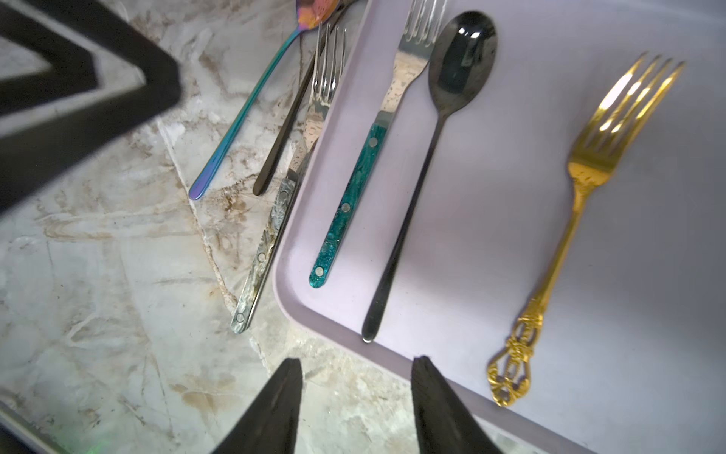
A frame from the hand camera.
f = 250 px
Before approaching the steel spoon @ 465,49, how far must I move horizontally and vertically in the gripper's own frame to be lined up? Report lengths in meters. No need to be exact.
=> 0.06 m to the right; 0.11 m up.
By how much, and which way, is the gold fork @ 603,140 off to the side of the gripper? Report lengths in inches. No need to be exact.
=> 6 in to the right.
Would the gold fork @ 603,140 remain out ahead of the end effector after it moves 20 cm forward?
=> No.
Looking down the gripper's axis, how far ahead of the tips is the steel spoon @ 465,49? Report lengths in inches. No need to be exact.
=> 5 in.
